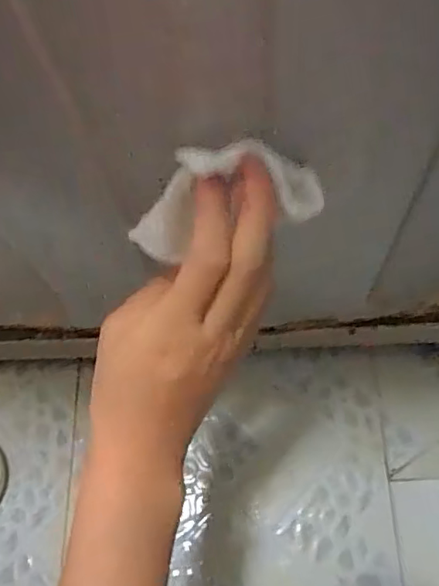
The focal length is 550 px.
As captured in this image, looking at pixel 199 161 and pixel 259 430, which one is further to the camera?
pixel 259 430

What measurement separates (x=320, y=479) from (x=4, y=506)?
0.30 meters

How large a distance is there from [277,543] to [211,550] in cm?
6.2

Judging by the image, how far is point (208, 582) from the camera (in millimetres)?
502

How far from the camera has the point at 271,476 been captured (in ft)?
1.74

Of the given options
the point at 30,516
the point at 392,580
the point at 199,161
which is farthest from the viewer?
the point at 30,516

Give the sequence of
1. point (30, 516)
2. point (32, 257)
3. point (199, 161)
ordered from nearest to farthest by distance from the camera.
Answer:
point (199, 161), point (32, 257), point (30, 516)

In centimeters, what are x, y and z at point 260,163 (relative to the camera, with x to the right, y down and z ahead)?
(1.9, -5.6, 24.0)

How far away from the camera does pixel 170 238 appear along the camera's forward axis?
0.27 metres

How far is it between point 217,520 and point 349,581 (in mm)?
130

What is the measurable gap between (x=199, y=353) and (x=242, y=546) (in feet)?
1.08

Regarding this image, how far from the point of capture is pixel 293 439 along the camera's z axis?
1.761ft

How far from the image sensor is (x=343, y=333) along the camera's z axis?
0.49 m

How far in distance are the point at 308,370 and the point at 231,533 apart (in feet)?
0.56

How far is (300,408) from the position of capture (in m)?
0.54

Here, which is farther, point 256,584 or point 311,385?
point 311,385

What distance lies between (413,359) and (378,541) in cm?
18.0

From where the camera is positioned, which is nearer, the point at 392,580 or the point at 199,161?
the point at 199,161

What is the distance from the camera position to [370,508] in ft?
1.67

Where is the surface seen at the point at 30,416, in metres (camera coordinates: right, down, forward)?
(-0.189, 0.124, 0.574)

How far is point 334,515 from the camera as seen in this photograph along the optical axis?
0.51 metres

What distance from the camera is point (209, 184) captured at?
0.25m

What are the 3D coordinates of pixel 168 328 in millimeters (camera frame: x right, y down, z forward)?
(-23, 16, 257)
